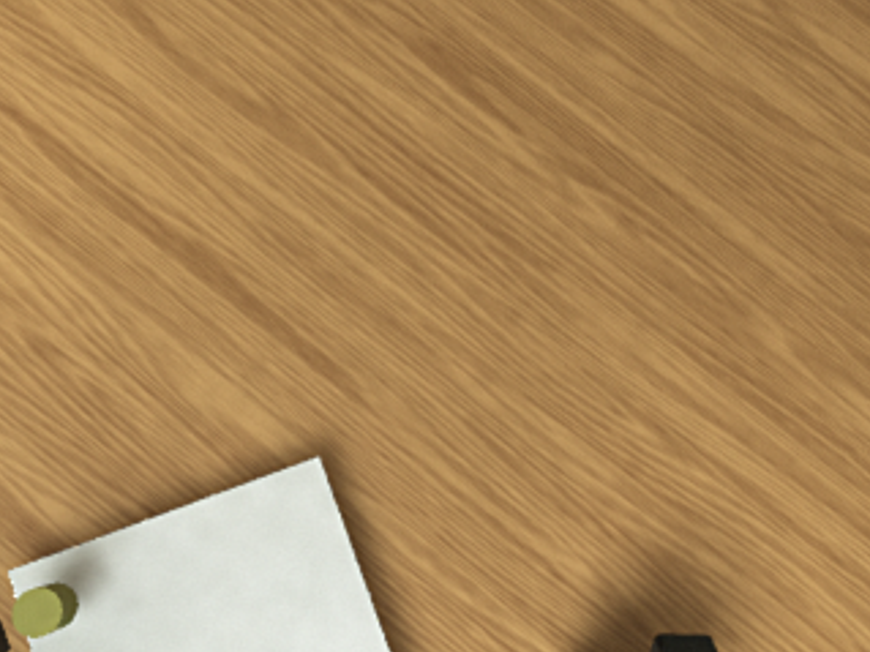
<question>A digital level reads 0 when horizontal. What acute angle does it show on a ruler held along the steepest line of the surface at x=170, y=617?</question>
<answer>0 degrees.</answer>
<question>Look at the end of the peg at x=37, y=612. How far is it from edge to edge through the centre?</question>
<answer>1.0 in.</answer>
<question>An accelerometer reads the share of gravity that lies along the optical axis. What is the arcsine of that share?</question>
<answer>73 degrees.</answer>
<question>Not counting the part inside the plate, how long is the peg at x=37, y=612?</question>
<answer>1.1 in.</answer>
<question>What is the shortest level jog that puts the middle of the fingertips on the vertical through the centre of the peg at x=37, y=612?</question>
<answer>5.9 in.</answer>
